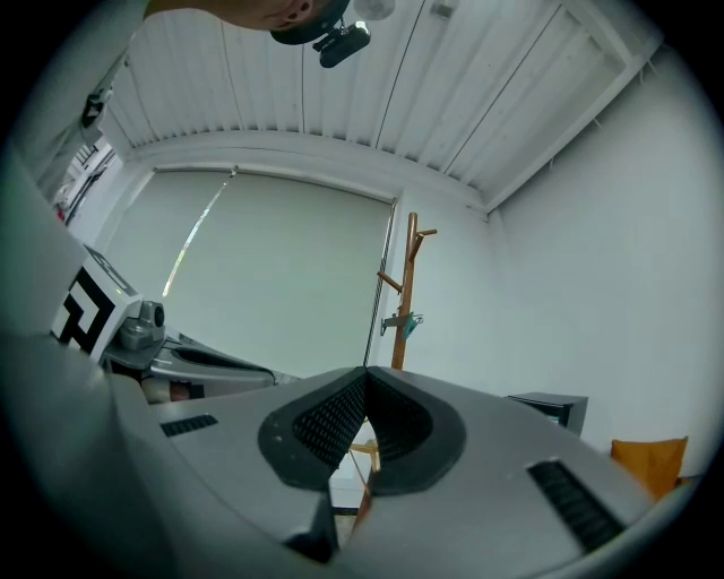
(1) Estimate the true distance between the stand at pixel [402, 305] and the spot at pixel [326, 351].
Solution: 0.806 m
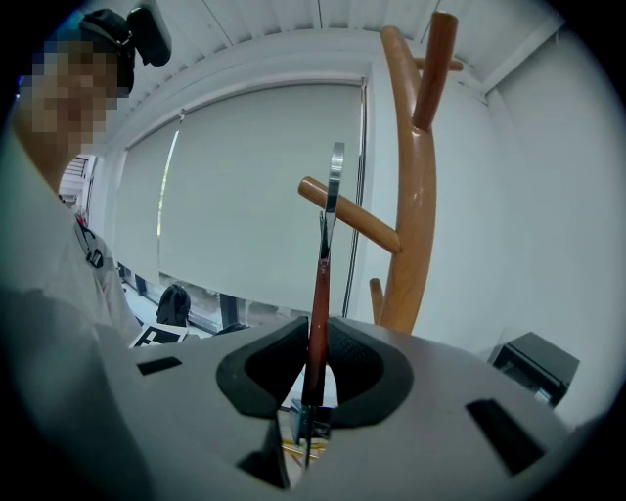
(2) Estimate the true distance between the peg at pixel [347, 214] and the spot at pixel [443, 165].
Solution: 0.852 m
